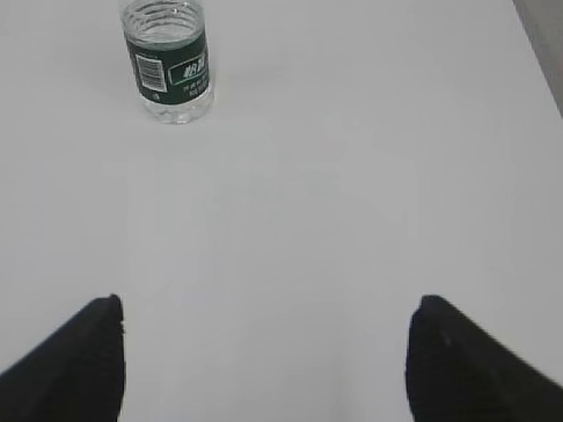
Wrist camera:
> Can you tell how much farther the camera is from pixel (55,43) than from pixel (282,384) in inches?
6.9 inches behind.
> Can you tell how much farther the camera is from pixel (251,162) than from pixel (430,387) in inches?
12.9 inches behind.
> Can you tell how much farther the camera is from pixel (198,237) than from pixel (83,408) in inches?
11.6 inches behind.
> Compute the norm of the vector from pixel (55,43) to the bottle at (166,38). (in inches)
Somewhere around 6.6 inches.
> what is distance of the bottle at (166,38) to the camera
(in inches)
15.4 inches, roughly.
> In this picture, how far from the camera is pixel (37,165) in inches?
16.5 inches from the camera.
